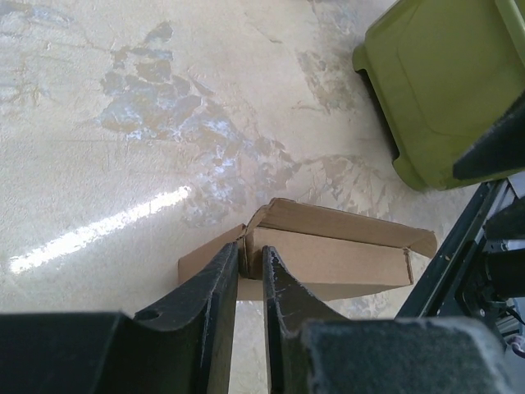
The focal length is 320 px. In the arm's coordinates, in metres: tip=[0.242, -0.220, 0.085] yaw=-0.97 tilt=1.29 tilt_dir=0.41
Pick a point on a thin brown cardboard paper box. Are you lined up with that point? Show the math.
Thin brown cardboard paper box: pixel (345, 254)
Spot straight below the gripper: (250, 252)
Offset right in the image: about 0.061 m
Offset up in the image: about 0.006 m
Image right, in the arm's axes = (cos(yaw), sin(yaw)) = (cos(-0.97), sin(-0.97)) = (0.565, -0.825)
Image up, in the arm's axes = (-sin(yaw), cos(yaw)) = (0.825, 0.565)
Move = offset right * image right + offset up * image up = 0.061 * (0.565, -0.825) + 0.006 * (0.825, 0.565) = (0.039, -0.047) m
New position = tip + move = (0.242, -0.220) + (0.039, -0.047) = (0.281, -0.267) m
Length of the move = sqrt(0.039^2 + (-0.047)^2) = 0.061 m
Lined up (within 0.02 m)? 0.061 >= 0.02, so no
